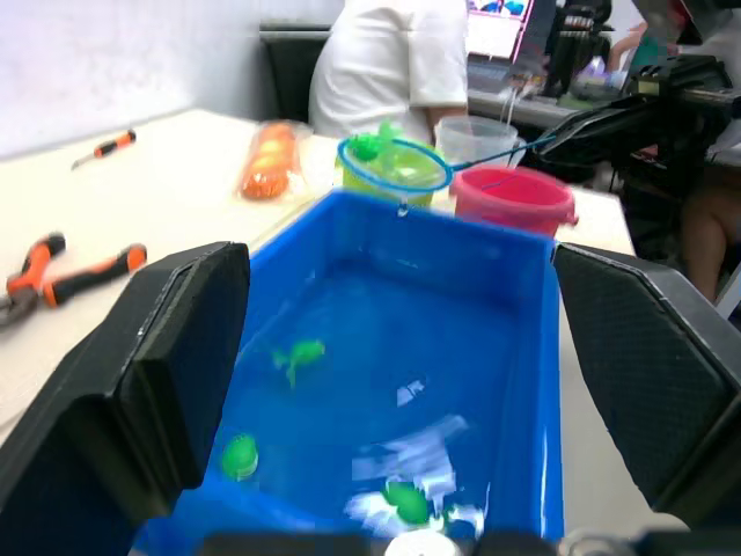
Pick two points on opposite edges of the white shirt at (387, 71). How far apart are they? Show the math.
Actual span ≈ 33.5 cm
Edge pixels: (314, 71), (466, 71)
Apparent span = 466 − 314 = 152 px
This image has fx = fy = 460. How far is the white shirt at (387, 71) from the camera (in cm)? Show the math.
Distance from the camera = focal length × actual span ÷ apparent span = 460 × 33.5 ÷ 152 = 101.4 cm
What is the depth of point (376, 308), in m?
0.367
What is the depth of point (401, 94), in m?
0.995
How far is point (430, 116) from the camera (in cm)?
100.9
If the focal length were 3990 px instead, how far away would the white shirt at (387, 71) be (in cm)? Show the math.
Distance from the camera = focal length × actual span ÷ apparent span = 3990 × 33.5 ÷ 152 = 879.4 cm
